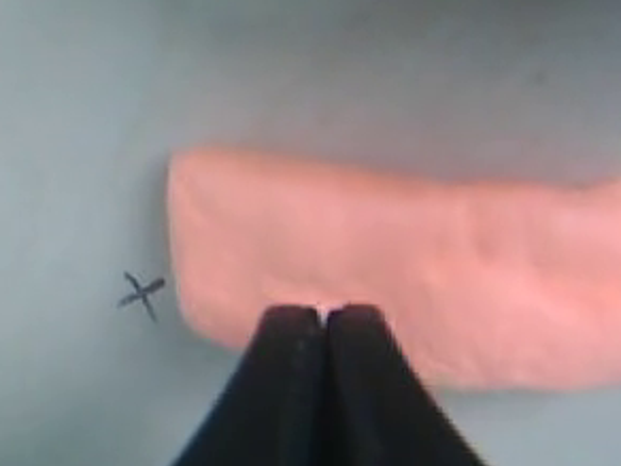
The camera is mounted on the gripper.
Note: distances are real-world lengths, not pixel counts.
Measured point to point, pixel (x=288, y=360) and pixel (x=305, y=333) are 0.7 cm apart.
distance from pixel (x=107, y=386) to pixel (x=615, y=333) is roughly 9.5 cm
Pixel (x=305, y=333) is at a depth of 11.0 cm.
Measured from the camera, pixel (x=228, y=260) is 15.9 cm away.
The estimated distance from pixel (x=411, y=184) to pixel (x=426, y=60) is 1.9 cm.
